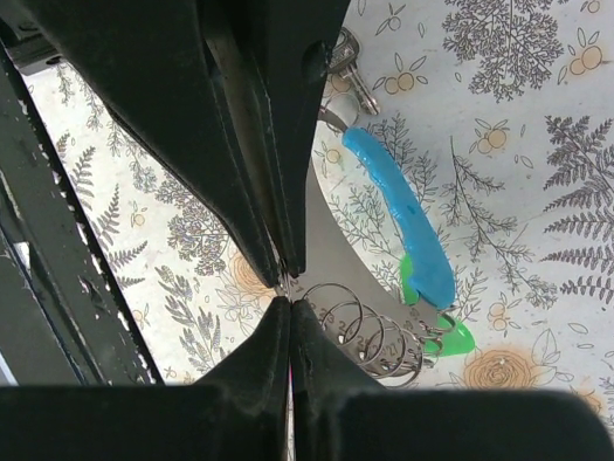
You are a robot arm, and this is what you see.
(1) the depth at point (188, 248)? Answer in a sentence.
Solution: Relative to the camera, point (188, 248) sits at a depth of 31.0 centimeters.
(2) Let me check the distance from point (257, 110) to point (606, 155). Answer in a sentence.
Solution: The straight-line distance between point (257, 110) and point (606, 155) is 23.6 centimeters.
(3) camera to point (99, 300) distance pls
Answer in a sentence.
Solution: The range from the camera to point (99, 300) is 33.2 centimeters.
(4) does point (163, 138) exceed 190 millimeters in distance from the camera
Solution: nope
